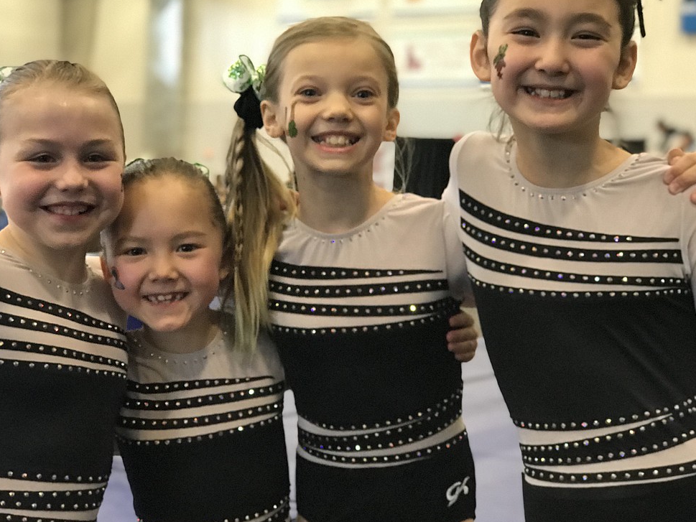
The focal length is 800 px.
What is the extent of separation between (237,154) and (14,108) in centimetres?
50

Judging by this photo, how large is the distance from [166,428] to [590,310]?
81cm

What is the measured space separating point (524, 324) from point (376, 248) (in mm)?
369

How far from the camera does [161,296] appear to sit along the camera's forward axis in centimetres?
151

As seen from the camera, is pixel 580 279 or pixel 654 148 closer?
pixel 580 279

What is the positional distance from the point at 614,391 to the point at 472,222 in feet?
1.28

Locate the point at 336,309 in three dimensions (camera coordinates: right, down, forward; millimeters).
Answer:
(-23, 95, 1584)

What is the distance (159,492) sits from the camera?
154 centimetres

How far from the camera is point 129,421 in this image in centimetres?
155

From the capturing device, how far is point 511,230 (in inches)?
55.8

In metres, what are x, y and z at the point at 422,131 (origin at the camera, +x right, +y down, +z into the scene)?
(0.67, -1.16, 7.19)

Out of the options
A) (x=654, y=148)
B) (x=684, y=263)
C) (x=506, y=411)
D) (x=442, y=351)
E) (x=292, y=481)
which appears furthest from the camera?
(x=654, y=148)

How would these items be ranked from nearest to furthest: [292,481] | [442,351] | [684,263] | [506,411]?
1. [684,263]
2. [442,351]
3. [292,481]
4. [506,411]

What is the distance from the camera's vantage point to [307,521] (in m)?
1.63

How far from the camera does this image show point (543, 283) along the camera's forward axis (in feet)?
4.48

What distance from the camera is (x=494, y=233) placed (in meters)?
1.44

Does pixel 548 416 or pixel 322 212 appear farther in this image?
pixel 322 212

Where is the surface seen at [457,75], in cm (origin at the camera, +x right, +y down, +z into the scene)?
(96, -162, 698)

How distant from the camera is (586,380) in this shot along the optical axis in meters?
1.33

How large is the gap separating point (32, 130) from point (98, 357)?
42 cm

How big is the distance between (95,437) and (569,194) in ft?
3.09

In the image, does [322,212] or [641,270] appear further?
[322,212]

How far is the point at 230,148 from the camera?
180cm
